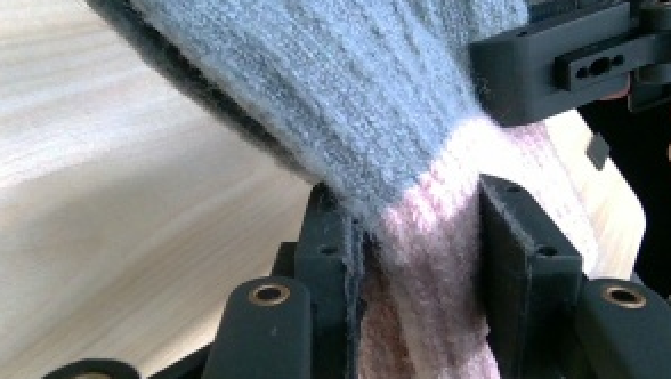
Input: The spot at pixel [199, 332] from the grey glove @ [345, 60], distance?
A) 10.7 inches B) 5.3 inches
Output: B)
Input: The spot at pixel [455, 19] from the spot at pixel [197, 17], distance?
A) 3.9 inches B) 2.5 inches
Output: B)
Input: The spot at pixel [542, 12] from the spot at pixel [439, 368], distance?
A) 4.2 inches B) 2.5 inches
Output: A)
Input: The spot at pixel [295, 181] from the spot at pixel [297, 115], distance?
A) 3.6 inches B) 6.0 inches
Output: B)
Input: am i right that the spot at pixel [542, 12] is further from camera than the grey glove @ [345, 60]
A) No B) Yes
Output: B)
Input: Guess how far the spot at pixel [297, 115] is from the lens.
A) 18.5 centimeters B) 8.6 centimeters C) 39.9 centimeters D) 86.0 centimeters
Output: B)
